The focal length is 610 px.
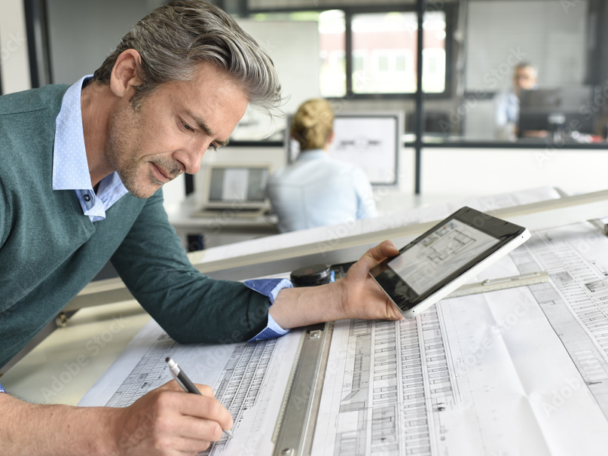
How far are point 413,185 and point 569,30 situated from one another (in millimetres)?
2852

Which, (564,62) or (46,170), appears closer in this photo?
(46,170)

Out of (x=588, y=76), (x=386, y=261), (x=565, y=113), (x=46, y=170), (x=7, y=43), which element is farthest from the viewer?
(x=588, y=76)

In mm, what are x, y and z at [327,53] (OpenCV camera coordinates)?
(181, -1364, 4799)

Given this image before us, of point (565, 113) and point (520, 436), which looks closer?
point (520, 436)

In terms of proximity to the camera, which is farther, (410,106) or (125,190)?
(410,106)

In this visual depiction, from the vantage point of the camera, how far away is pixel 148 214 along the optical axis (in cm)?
121

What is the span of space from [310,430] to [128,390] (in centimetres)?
34

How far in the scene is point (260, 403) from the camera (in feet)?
2.54

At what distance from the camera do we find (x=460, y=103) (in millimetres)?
5783

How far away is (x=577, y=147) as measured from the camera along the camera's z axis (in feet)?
12.5

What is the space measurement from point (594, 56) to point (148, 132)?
5.69m

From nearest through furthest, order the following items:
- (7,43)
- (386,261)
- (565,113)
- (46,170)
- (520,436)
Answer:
(520,436) < (46,170) < (386,261) < (7,43) < (565,113)

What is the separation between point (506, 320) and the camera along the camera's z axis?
0.88m

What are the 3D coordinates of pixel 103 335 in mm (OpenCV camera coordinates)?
(-395, 212, 1181)

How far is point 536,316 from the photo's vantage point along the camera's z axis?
0.87 m

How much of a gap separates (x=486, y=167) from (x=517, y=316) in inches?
125

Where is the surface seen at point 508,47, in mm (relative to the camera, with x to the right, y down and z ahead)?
(1889, -1669, 5734)

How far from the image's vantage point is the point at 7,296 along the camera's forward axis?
3.11ft

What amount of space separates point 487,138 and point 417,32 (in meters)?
2.08

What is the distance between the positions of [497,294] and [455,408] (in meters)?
0.37

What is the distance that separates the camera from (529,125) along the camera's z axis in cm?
417

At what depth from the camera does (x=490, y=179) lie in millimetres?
3938
